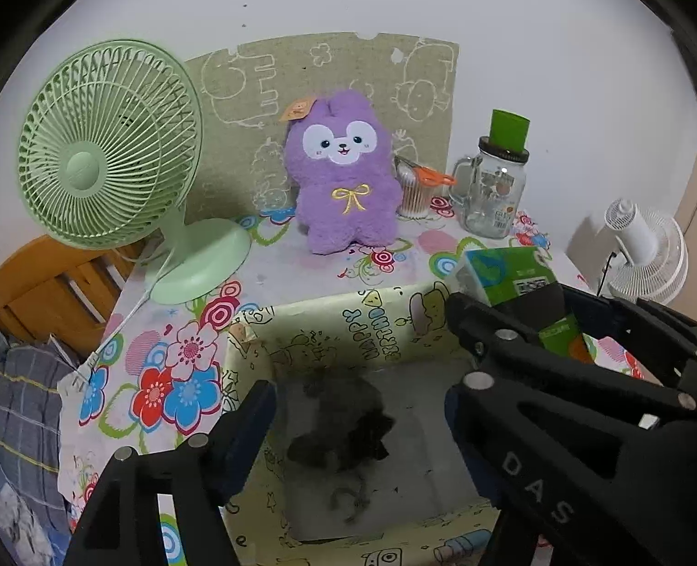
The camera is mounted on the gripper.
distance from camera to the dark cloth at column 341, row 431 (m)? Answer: Its depth is about 0.195m.
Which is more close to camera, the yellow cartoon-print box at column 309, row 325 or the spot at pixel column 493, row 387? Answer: Going with the spot at pixel column 493, row 387.
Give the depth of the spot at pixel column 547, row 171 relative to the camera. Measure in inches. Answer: I'd estimate 17.9in.
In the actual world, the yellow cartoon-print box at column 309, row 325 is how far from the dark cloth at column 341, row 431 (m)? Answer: That's roughly 0.089m.
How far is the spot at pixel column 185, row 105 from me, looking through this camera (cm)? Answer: About 17.1cm.
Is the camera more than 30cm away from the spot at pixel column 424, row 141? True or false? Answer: true
